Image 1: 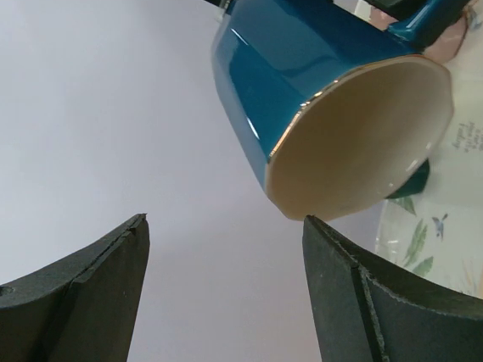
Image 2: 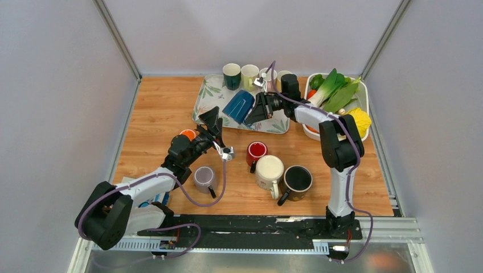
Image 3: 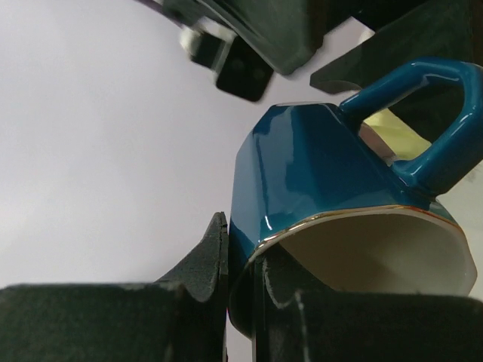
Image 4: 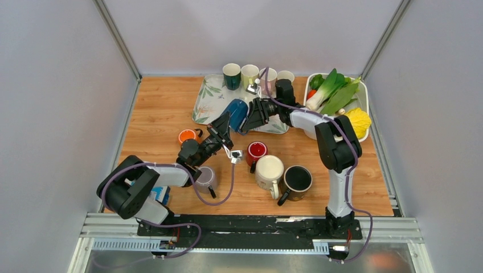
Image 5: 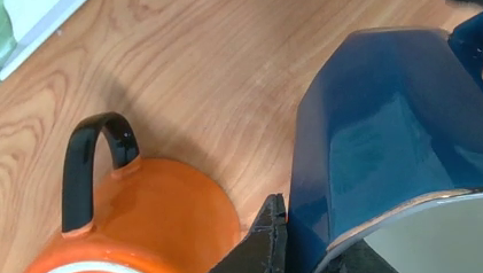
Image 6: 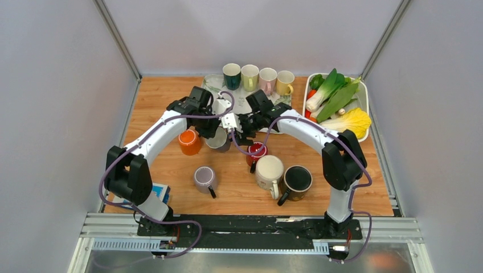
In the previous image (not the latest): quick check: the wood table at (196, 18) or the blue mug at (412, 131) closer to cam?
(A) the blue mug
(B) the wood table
A
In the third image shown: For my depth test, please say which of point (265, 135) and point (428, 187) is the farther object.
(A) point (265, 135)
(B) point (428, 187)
A
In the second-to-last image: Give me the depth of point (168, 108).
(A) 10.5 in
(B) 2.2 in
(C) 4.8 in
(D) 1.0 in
A
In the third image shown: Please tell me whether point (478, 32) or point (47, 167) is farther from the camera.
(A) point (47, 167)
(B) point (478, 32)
A
